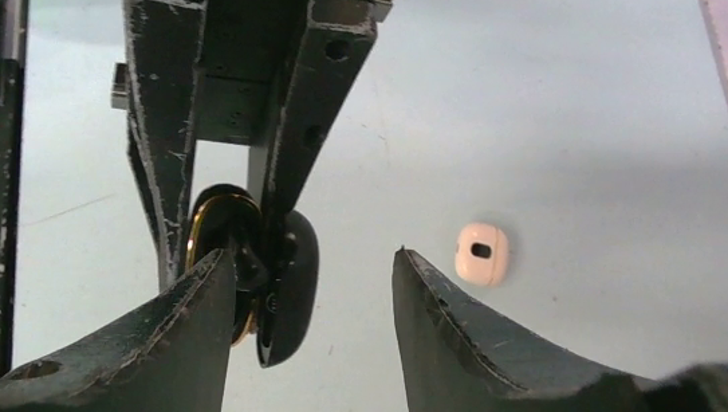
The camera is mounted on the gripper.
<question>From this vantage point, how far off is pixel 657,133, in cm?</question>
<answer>~62.0 cm</answer>
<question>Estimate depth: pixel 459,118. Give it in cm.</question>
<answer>~55.9 cm</answer>
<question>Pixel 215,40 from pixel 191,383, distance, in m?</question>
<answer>~0.120 m</answer>
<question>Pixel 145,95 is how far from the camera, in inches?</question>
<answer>~6.5 in</answer>
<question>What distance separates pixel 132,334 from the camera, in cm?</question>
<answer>~8.6 cm</answer>
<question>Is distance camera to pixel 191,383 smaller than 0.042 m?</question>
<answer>no</answer>
